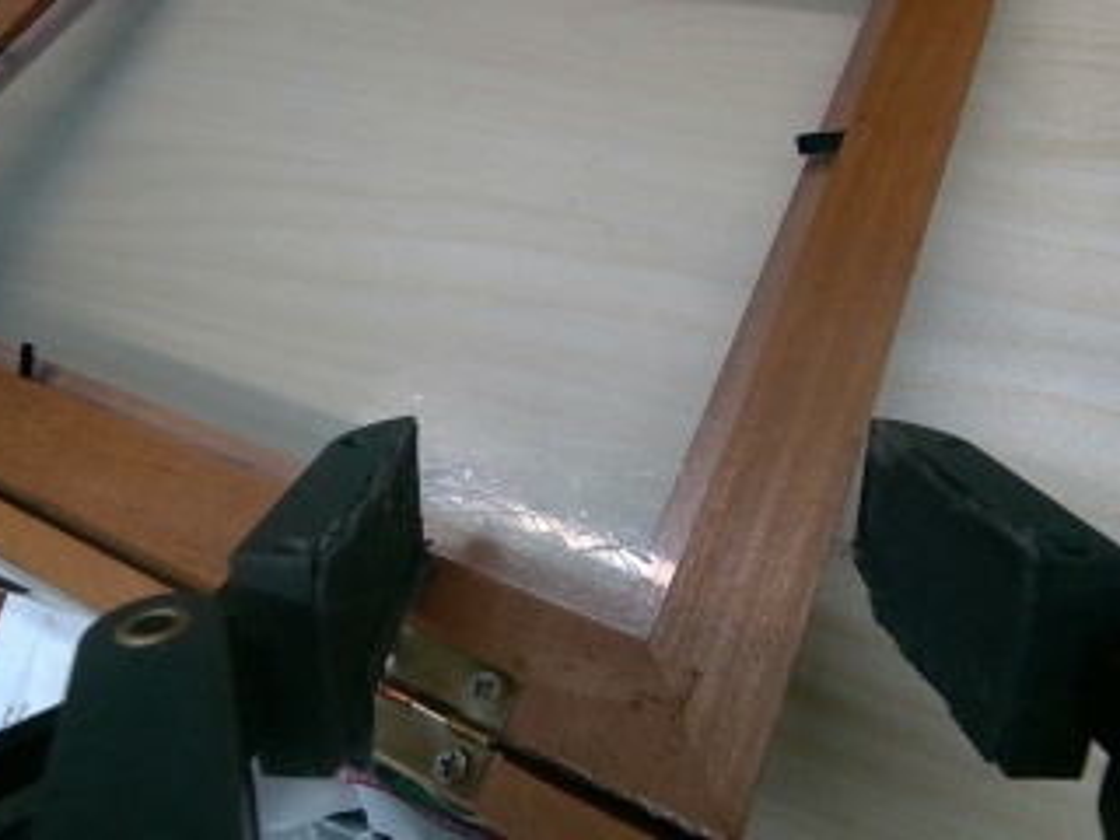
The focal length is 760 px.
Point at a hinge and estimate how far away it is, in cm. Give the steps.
Position in the image: (446, 698)
Edge pixels: (411, 773), (464, 656)
Span in the image = √((464 − 411)² + (773 − 656)²) = 128 px
Real span ≈ 1.5 cm
Distance from the camera = focal length × real span ÷ span in the image = 760 × 1.5 ÷ 128 = 8.9 cm
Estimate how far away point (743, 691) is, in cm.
9.1
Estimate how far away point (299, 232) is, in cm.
19.6
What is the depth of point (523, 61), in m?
0.196
